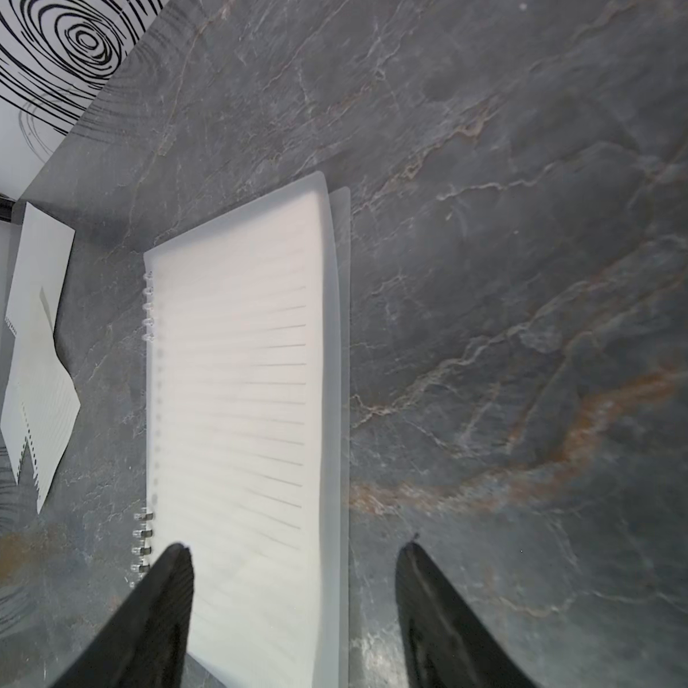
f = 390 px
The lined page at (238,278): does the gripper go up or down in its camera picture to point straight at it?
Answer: Up.
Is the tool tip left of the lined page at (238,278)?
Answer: No.
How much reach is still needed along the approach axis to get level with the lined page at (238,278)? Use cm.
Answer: Approx. 14 centimetres.
